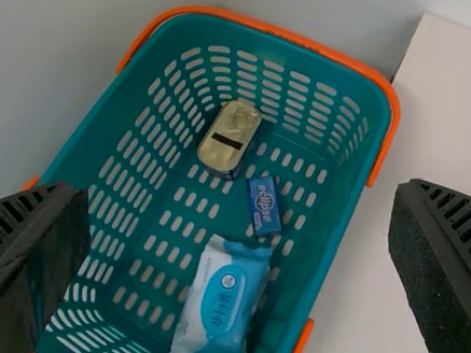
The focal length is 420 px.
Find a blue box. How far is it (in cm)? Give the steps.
Location: (263, 206)
Edge pixels: (259, 177), (267, 233)
Size in pixels = √((267 − 259)² + (233 − 177)²) = 57 px
Physical size ≈ 7.6 cm
Distance = focal length × physical size ÷ size in pixels = 420 × 7.6 ÷ 57 = 56.0 cm
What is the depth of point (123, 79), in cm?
40.6
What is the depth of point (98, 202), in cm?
44.5
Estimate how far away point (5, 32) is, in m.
0.393
